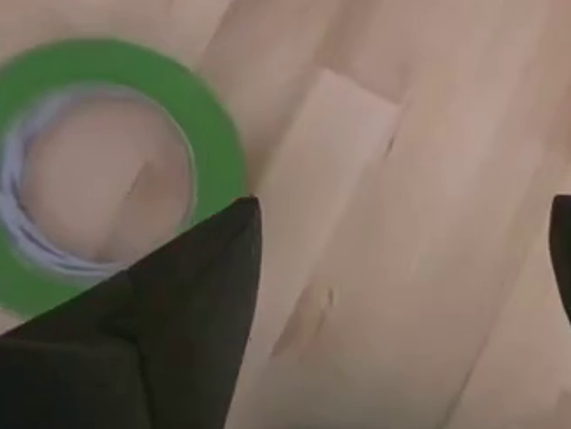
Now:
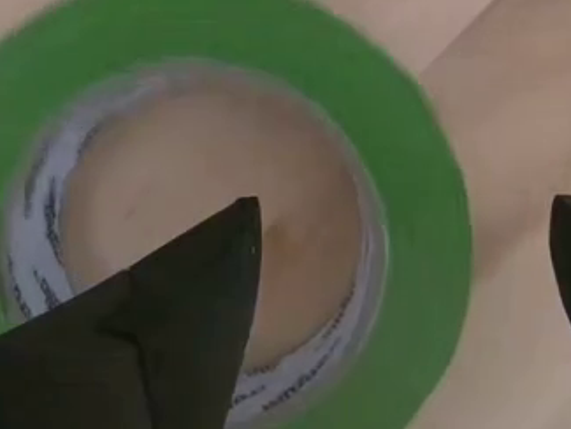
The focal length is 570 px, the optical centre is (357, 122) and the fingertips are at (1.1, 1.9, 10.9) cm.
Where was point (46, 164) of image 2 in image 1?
[4, 166]
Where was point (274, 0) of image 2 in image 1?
[109, 45]
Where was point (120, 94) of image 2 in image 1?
[36, 118]
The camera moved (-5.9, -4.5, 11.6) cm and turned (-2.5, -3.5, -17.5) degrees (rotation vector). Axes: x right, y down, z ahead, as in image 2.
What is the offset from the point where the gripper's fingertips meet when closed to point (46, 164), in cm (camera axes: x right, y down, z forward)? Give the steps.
Match in image 1: (4, 166)
Lens distortion: small
Corrected for the turn = (4, 166) rotated by (2.5, 3.5, 17.5) degrees = (56, 41)
Parallax in y = 41 − 164 = -123 px
Pixels from centre = 41 − 122 = -81 px
Depth = (focal length × move down − pixels from centre × move ahead) / parallax = (570 × (-4.5) − (-81) × 11.6) / (-123) = (-2565 − (-939.6)) / (-123) = -1625.4 / (-123) = 13.2 cm
Right of the camera = (x − centre x) × depth / focal length = (46 − 357) × 13.2 / 570 = -7.2 cm
Down from the camera = (y − centre y) × depth / focal length = (164 − 122) × 13.2 / 570 = 1.0 cm
Offset = (right, down, depth) − fingertips = (-7.2, 1.0, 13.2) − (1.1, 1.9, 10.9) = (-8.3, -0.9, 2.3) cm
Would the fingertips close on that exact spot? no
